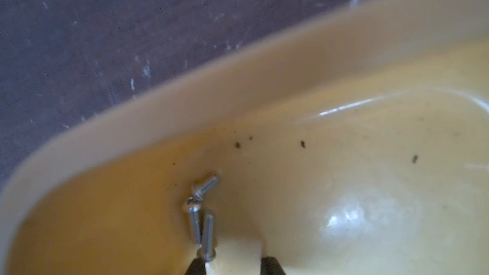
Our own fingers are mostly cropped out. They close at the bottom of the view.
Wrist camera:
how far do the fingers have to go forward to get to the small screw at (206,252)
0.008 metres.

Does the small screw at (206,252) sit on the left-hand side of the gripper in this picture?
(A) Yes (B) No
A

